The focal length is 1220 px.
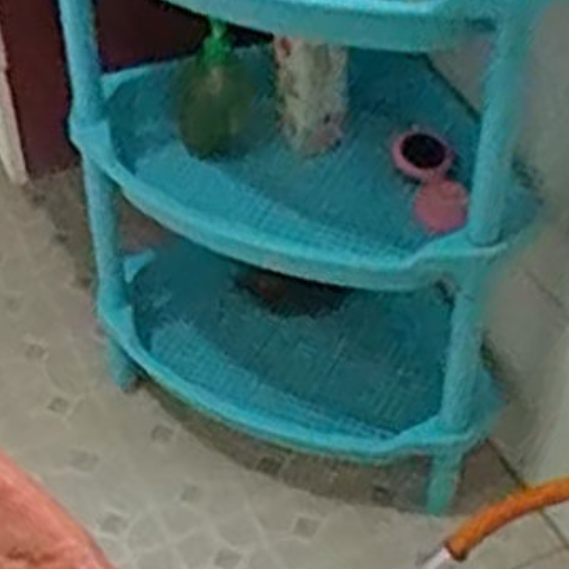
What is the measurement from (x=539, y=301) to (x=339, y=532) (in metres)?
0.39

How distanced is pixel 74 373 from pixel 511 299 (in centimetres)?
62.1

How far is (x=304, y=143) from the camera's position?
137.0cm

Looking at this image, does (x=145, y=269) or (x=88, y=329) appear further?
(x=88, y=329)

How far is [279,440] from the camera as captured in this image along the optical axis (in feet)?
4.71

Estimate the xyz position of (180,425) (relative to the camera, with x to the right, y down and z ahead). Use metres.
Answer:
(-0.132, 0.179, 1.548)

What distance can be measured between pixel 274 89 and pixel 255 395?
0.37 metres

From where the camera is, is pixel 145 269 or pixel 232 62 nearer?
pixel 232 62

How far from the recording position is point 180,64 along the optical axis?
1.31 metres

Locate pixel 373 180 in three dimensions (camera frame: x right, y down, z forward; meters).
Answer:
(0.098, -0.115, 1.352)

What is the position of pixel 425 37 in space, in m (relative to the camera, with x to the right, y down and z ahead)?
(0.106, -0.187, 0.929)

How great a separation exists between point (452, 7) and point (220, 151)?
40.5cm

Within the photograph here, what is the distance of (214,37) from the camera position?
4.302ft

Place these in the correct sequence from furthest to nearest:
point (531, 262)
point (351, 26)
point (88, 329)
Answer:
point (88, 329) → point (531, 262) → point (351, 26)

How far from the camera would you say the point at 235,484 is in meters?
1.48

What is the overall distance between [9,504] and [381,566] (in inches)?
40.49

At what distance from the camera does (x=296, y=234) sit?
124.3 centimetres

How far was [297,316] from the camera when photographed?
1.43 m

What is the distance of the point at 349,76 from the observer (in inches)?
51.52

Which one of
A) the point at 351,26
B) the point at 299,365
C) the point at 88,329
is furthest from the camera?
the point at 88,329

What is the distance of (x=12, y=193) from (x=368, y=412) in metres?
0.75

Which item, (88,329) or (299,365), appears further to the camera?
(88,329)

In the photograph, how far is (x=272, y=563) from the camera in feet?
4.65
